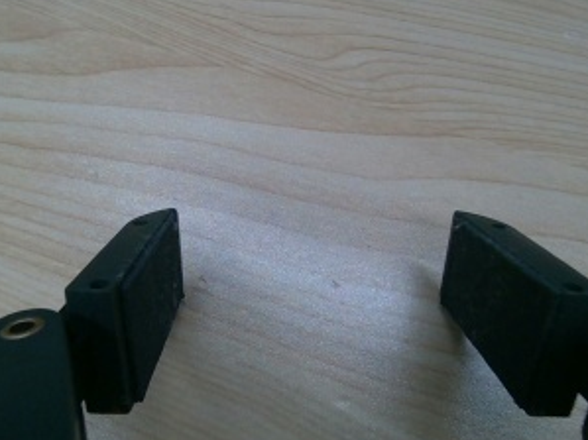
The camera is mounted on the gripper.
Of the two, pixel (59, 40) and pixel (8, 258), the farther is pixel (59, 40).
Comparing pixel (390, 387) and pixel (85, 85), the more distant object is pixel (85, 85).
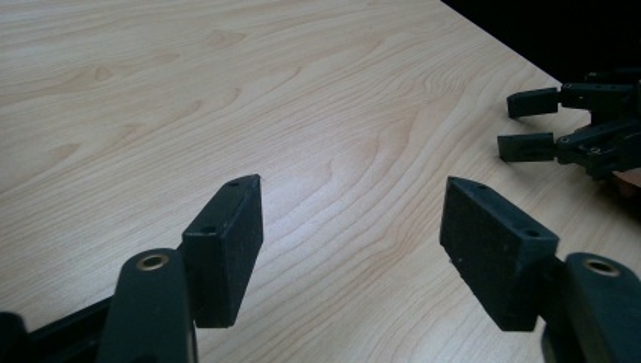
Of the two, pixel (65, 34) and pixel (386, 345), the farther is pixel (65, 34).
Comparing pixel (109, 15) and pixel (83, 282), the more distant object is pixel (109, 15).
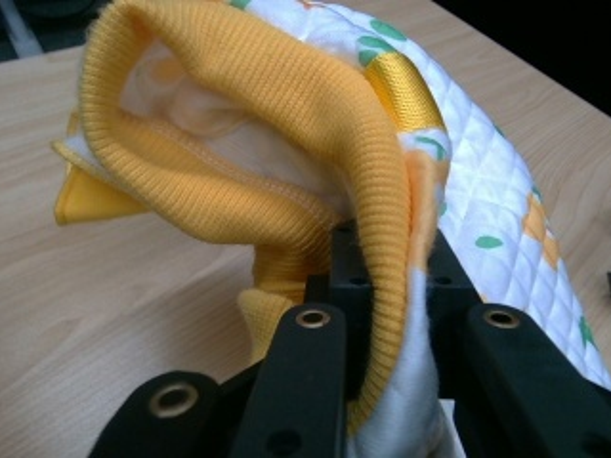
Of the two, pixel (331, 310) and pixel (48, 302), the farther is pixel (48, 302).
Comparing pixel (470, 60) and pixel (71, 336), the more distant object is pixel (470, 60).
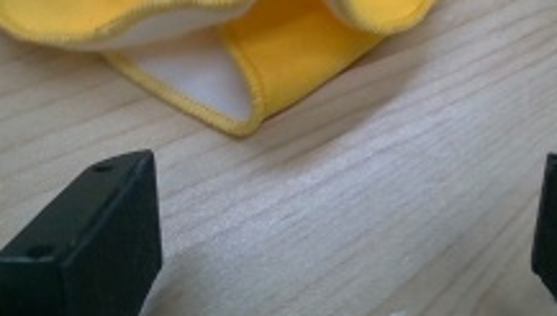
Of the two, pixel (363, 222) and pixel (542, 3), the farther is pixel (542, 3).
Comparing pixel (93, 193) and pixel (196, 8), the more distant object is pixel (196, 8).
